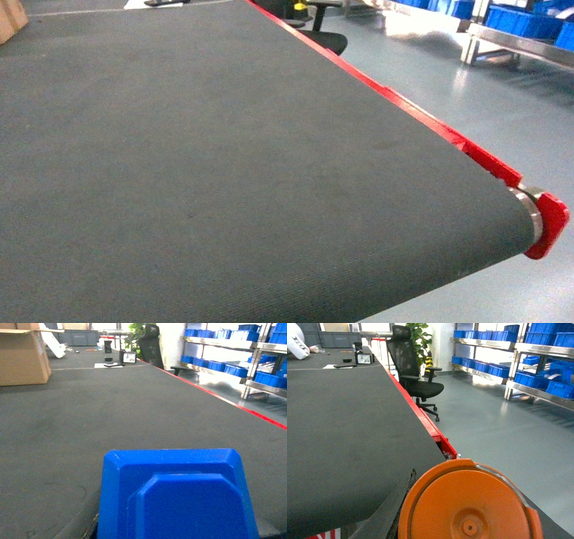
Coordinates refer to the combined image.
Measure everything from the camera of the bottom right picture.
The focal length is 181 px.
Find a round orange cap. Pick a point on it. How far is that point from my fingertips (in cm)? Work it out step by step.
Where the fingertips would meet: at (449, 475), depth: about 10.1 cm
Round orange cap: at (466, 503), depth: about 6.5 cm
Forward = object depth - fingertip depth = 6.5 - 10.1 = -3.6 cm
Right of the fingertips: about 0.3 cm
Down from the fingertips: about 0.2 cm
Straight-line distance = sqrt(forward^2 + right^2 + down^2) = sqrt((-3.6)^2 + 0.3^2 + 0.2^2) = 3.6 cm
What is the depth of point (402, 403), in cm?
80.3
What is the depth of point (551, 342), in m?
2.331
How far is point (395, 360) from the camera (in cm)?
210.9
